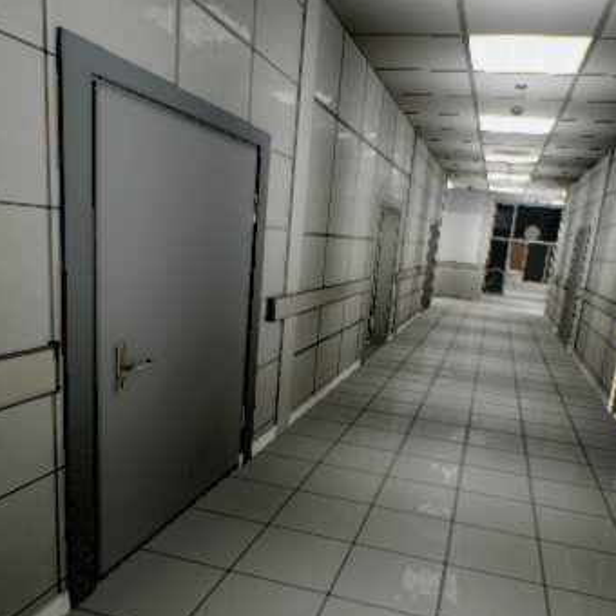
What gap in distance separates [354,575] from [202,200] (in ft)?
6.70

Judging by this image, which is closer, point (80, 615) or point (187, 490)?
point (80, 615)

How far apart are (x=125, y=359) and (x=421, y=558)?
1800 mm

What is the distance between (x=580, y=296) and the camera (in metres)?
9.40

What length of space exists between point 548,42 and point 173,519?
4.62 metres

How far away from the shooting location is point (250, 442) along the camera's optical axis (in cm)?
406

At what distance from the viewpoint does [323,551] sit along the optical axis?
2.92m

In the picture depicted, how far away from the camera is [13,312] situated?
199 cm

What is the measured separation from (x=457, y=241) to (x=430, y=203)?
6134mm

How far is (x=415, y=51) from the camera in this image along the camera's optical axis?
552 centimetres

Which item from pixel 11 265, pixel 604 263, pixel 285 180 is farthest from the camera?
pixel 604 263

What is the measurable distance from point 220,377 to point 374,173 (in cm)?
420

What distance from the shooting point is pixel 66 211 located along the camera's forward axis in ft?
7.06

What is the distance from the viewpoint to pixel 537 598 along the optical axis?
2.61m

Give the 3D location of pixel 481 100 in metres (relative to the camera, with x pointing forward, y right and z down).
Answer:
(6.99, 2.04, -2.37)

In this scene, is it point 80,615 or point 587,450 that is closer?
point 80,615

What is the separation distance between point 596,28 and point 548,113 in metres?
2.83

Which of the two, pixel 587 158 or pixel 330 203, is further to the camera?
pixel 587 158

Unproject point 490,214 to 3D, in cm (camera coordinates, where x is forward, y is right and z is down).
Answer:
(1786, 561, -276)

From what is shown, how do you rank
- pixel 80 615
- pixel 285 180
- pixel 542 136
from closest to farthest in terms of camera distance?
pixel 80 615 < pixel 285 180 < pixel 542 136

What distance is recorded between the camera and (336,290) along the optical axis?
573cm

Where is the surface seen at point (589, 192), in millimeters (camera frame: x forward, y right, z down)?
(10789, 5251, -2082)

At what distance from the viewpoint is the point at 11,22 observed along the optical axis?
192 cm
